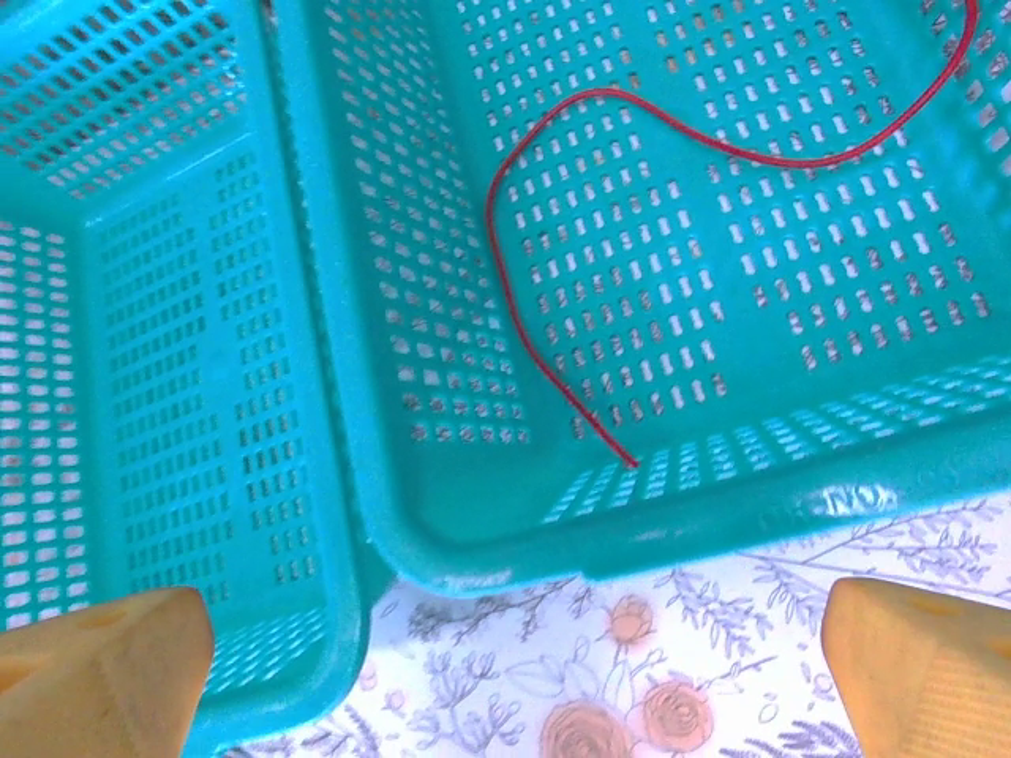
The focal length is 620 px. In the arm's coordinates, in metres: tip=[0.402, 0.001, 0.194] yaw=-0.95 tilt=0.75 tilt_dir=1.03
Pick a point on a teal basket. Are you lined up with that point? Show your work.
Teal basket: pixel (174, 457)
Where the gripper would land if it went straight down: (614, 575)
Gap right in the picture ≈ -0.269 m
Gap up in the picture ≈ 0.055 m
Picture right, in the arm's axes = (cos(yaw), sin(yaw)) = (cos(-0.95), sin(-0.95)) = (0.582, -0.813)
Picture up, in the arm's axes = (-sin(yaw), cos(yaw)) = (0.813, 0.582)
Move = gap right × picture right + gap up × picture up = -0.269 × (0.582, -0.813) + 0.055 × (0.813, 0.582) = (-0.112, 0.251) m
Target = tip + move = (0.402, 0.001) + (-0.112, 0.251) = (0.290, 0.252) m
Distance to move = √((-0.112)² + 0.251²) = 0.275 m
Lined up (within 0.02 m)? 0.275 ≥ 0.02, so no
